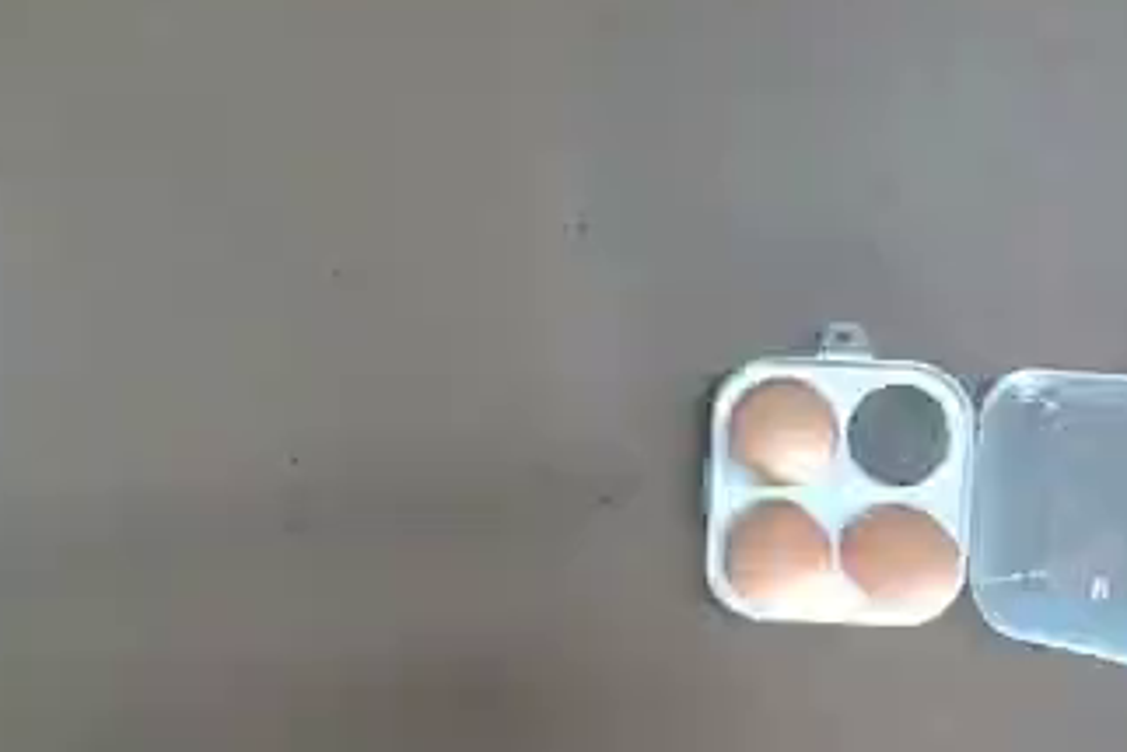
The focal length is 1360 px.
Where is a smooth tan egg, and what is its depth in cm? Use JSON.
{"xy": [778, 564], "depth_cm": 52.5}
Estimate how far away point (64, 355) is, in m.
0.573
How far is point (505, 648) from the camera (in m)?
0.577
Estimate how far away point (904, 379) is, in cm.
53.2
